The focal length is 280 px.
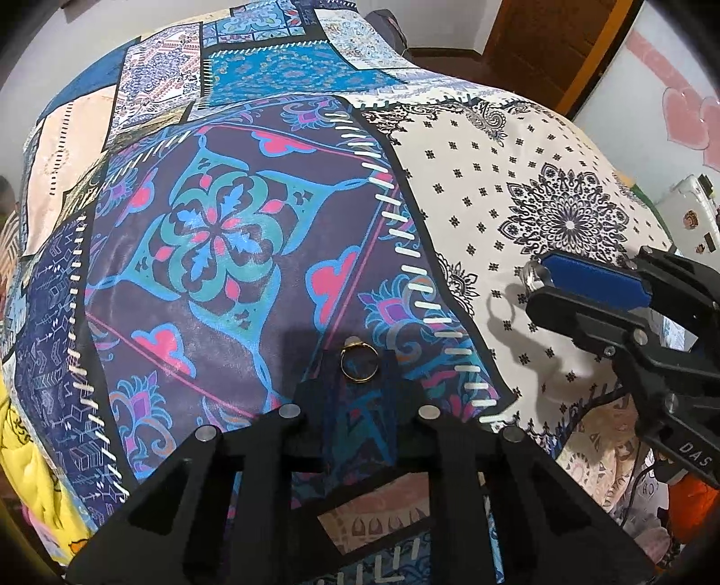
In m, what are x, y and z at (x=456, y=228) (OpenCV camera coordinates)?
(0.057, -0.037, 0.156)

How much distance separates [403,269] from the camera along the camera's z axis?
0.14 metres

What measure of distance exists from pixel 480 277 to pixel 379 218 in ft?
0.23

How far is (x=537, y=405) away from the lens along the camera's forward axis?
12.2cm

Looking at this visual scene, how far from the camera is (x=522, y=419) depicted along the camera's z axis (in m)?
0.12

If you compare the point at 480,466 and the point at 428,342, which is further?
the point at 428,342

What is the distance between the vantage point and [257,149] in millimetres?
136

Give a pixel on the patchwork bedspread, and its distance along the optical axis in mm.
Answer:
(216, 243), 121 mm

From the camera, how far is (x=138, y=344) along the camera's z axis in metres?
0.10

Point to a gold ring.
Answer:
[357, 366]

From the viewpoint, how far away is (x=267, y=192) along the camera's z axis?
0.422 feet

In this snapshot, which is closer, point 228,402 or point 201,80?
point 228,402

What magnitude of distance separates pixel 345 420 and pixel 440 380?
0.05 meters

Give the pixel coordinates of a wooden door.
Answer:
[548,41]

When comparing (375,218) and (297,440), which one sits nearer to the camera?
(297,440)

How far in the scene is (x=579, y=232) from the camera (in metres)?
0.14

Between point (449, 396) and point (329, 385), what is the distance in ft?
0.20

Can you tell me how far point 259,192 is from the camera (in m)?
0.13

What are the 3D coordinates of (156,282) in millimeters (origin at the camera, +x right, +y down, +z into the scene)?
(-103, -4, 112)

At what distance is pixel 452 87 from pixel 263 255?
1.040 feet

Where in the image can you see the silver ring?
(531, 275)
